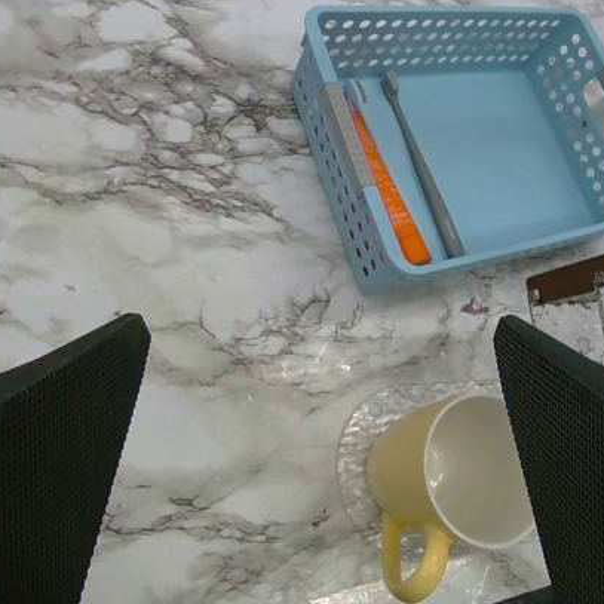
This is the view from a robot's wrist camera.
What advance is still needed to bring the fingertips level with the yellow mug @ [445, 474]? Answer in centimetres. Approximately 6.1 cm
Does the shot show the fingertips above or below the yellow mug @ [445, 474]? Above
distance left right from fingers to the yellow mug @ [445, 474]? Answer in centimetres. Right 7.6 cm
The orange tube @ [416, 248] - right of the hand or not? Yes
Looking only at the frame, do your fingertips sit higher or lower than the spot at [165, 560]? Higher
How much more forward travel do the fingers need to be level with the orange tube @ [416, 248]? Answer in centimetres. Approximately 20.6 cm
